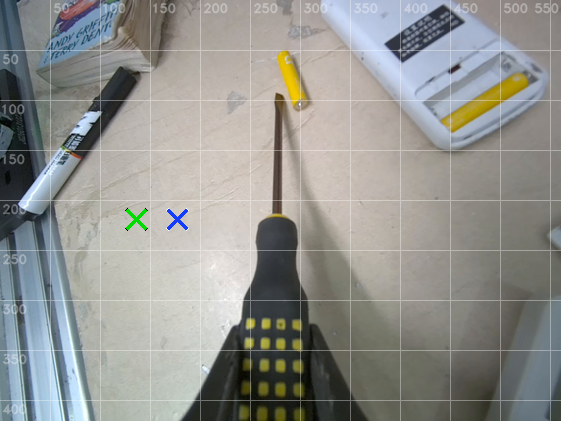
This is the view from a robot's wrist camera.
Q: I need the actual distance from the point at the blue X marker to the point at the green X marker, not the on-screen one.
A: 3.6 cm
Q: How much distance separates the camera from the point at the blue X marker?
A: 16.5 cm
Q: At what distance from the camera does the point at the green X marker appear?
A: 17.4 cm
